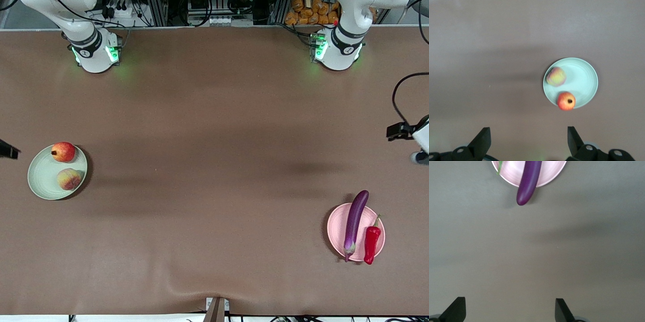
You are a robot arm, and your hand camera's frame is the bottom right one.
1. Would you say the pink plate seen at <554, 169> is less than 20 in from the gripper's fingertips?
Yep.
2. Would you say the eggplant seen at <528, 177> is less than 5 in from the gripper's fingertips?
Nope.
